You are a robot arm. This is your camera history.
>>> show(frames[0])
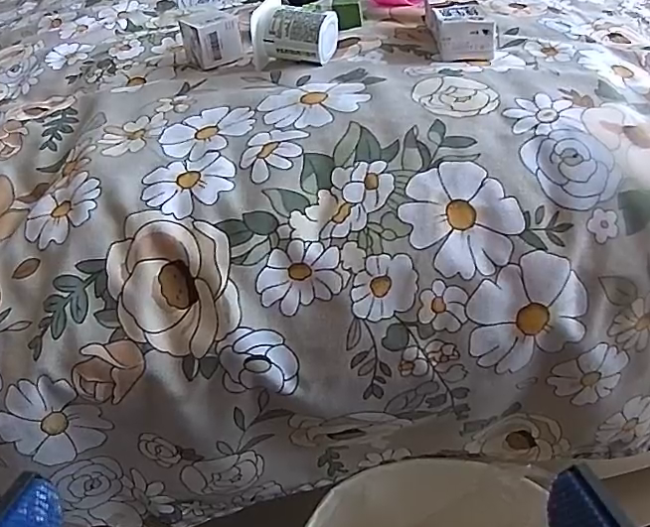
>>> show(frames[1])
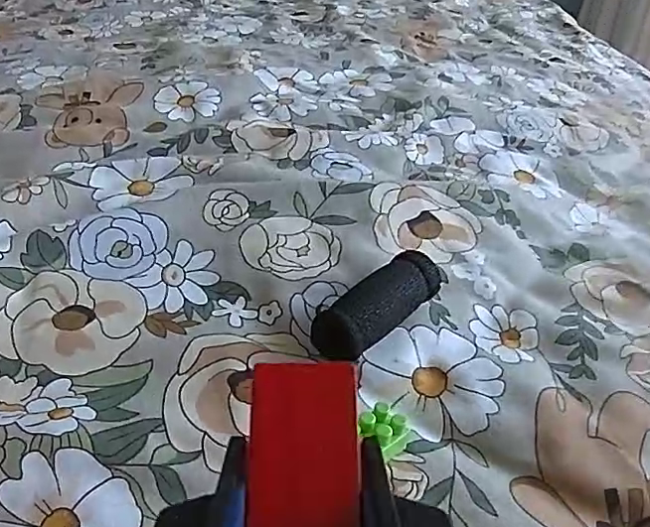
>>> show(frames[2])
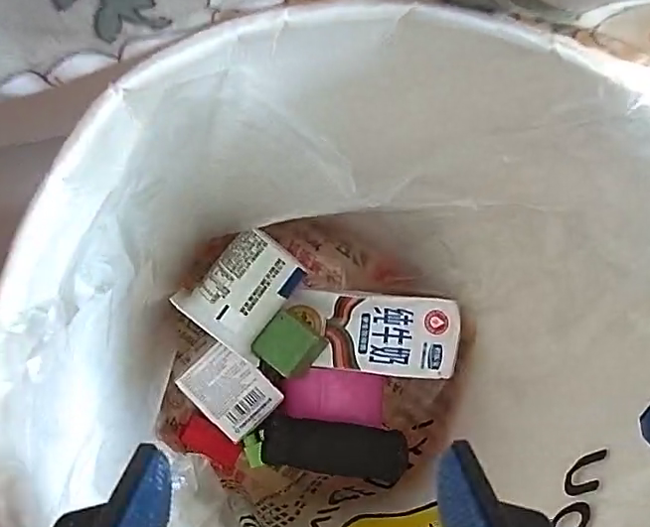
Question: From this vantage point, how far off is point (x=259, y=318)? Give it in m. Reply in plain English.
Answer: Approximately 0.351 m.

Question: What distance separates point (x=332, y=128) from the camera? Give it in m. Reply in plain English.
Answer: The depth is 0.211 m.

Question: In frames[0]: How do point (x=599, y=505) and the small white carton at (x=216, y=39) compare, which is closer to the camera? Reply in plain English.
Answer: Point (x=599, y=505) is closest.

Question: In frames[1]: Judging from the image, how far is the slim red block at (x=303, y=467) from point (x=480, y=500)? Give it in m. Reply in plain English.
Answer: My estimate is 0.202 m.

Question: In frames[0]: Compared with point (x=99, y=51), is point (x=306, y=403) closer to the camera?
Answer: yes

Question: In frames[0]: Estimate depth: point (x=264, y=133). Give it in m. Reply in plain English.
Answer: About 0.426 m.

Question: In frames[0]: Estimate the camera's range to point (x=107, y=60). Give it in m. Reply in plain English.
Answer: The depth is 0.618 m.

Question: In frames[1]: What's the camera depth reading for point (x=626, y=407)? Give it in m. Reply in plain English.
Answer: About 0.320 m.

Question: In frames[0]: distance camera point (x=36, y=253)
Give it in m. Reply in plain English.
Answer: Close to 0.380 m.

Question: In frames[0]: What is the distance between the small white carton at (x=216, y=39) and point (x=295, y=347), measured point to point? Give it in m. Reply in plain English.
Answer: The distance is about 0.337 m.

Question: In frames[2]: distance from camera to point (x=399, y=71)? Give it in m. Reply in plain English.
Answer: Roughly 0.177 m.

